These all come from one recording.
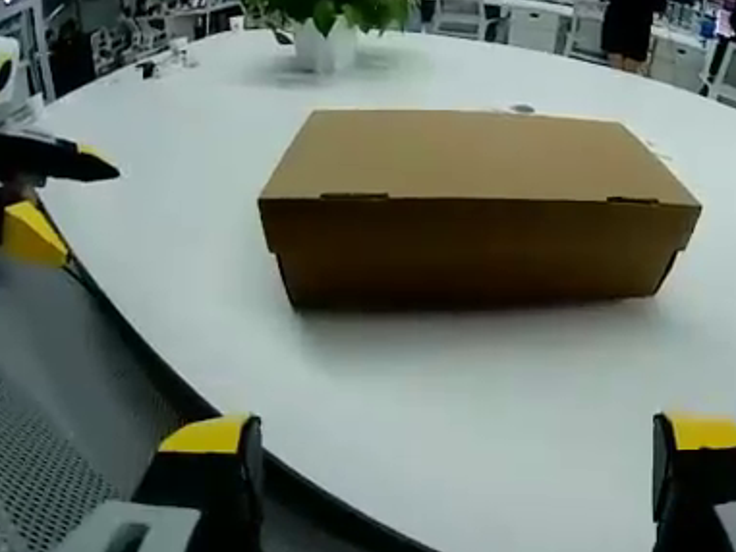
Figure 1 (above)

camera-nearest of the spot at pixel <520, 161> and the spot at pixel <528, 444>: spot at pixel <528, 444>
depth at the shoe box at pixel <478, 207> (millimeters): 230
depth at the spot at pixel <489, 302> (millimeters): 288
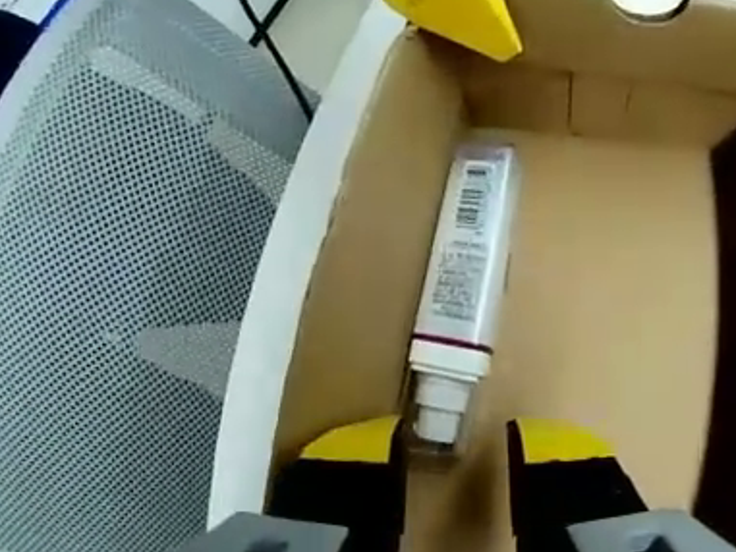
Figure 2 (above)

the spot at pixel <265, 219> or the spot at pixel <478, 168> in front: spot at pixel <478, 168>
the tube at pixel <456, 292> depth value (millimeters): 136
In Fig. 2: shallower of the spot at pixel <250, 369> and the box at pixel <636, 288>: box at pixel <636, 288>
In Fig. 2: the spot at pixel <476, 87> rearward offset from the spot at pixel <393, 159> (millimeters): 36
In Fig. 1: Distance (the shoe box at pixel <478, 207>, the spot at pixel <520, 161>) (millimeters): 63
